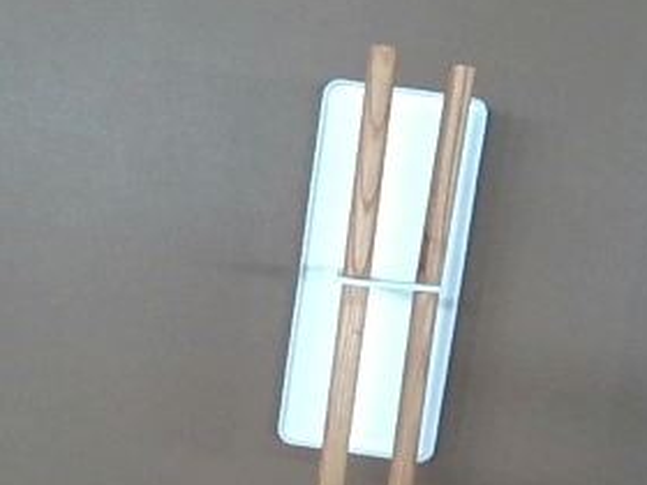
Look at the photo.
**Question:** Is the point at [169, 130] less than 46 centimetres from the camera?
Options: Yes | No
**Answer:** No

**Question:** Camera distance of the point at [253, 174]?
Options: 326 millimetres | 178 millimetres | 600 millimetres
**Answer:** 600 millimetres

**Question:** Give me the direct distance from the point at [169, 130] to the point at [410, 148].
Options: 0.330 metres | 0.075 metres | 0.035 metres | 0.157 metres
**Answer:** 0.157 metres

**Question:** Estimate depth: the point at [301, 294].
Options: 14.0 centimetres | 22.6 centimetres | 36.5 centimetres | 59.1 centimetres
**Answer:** 59.1 centimetres

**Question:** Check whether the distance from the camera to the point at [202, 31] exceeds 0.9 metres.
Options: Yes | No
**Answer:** No

